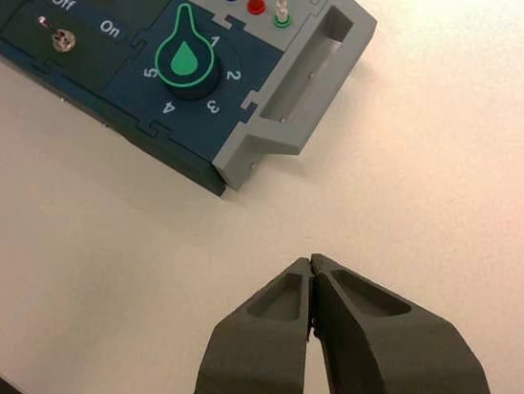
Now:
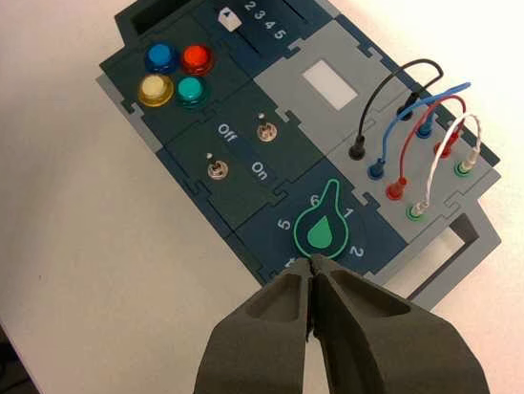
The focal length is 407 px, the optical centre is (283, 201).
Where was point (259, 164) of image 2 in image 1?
[107, 23]
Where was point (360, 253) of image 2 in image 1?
[237, 76]
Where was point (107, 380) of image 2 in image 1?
[35, 313]
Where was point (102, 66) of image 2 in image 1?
out of view
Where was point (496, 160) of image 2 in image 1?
out of view
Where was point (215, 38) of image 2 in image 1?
out of view
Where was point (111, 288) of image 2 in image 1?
[9, 222]
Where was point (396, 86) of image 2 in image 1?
out of view
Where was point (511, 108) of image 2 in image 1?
out of view
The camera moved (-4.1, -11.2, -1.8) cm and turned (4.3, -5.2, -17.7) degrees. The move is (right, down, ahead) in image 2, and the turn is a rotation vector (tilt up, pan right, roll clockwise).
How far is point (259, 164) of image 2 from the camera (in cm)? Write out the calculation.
Same point in image 1: (107, 23)
Lens distortion: small
Without the rotation = (107, 23) rotated by (-4.3, 5.2, 17.7) degrees = (207, 26)
Disparity in y = 26 − 164 = -138 px
Pixels from centre = 26 − 201 = -175 px
Depth = (focal length × move down − pixels from centre × move ahead) / disparity = (407 × (-11.2) − (-175) × (-1.8)) / (-138) = (-4558.4 − 315) / (-138) = -4873.4 / (-138) = 35.3 cm
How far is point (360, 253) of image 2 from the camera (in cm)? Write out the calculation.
Same point in image 1: (237, 76)
Lens distortion: small
Without the rotation = (237, 76) rotated by (-4.3, 5.2, 17.7) degrees = (309, 106)
Disparity in y = 106 − 253 = -147 px
Pixels from centre = 106 − 201 = -95 px
Depth = (focal length × move down − pixels from centre × move ahead) / disparity = (407 × (-11.2) − (-95) × (-1.8)) / (-147) = (-4558.4 − 171) / (-147) = -4729.4 / (-147) = 32.2 cm
